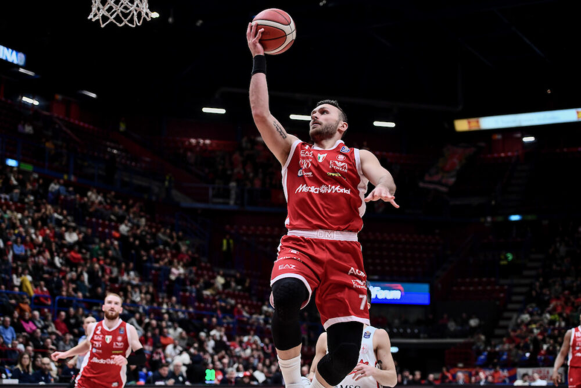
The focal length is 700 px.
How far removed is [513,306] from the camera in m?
30.1

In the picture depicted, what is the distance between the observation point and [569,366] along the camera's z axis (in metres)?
11.1

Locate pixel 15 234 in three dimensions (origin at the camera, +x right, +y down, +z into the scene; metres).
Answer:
(-7.56, 1.10, 19.33)

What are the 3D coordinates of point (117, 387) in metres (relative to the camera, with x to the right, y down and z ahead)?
(-2.18, 2.44, 8.87)

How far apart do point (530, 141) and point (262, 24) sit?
3449cm

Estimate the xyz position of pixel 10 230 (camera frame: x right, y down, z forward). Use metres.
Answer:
(-7.71, 0.99, 19.30)

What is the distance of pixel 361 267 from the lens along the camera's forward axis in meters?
5.52

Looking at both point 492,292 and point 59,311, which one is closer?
point 59,311

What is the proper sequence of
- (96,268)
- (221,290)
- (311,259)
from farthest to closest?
(221,290), (96,268), (311,259)

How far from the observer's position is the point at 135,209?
1078 inches

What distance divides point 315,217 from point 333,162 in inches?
18.9

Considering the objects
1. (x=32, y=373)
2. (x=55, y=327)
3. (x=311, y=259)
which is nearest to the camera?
(x=311, y=259)

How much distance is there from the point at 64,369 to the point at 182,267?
1155 centimetres

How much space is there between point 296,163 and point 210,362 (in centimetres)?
1498

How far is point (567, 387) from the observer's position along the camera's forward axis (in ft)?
53.8

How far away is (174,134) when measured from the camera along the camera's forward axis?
36.2 m

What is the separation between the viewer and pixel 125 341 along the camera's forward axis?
902cm

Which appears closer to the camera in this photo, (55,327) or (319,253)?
(319,253)

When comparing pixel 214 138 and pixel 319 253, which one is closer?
pixel 319 253

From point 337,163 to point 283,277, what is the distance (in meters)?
1.07

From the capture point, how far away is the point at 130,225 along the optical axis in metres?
25.8

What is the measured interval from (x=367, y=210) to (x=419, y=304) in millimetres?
6821

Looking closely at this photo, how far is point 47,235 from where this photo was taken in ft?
67.8
